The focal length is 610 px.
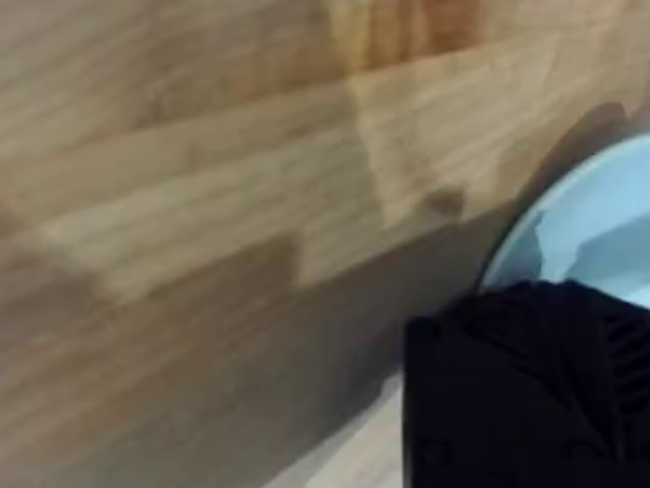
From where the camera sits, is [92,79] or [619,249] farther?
[619,249]

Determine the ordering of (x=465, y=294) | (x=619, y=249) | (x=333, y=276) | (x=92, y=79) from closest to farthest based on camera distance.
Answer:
(x=92, y=79)
(x=333, y=276)
(x=465, y=294)
(x=619, y=249)

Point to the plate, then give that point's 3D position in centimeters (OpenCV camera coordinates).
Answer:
(612, 218), at (9.4, -0.8, 19.0)

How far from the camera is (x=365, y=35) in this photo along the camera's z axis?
0.320 ft

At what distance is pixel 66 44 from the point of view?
0.217 feet

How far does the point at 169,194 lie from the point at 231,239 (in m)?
0.02

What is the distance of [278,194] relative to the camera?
0.10m

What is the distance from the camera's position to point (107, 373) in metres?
0.09

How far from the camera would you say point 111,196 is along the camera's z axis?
0.259ft

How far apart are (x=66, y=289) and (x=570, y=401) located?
0.354 feet

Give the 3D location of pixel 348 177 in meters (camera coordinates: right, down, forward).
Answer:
(0.004, -0.012, 0.113)

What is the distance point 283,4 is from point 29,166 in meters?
0.04

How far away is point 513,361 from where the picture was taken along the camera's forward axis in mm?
145

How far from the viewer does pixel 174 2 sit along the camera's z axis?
7.2 centimetres

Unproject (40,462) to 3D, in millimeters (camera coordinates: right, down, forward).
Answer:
(-41, 32, 93)

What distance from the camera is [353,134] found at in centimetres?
10.8

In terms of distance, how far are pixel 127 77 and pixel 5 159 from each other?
16 mm
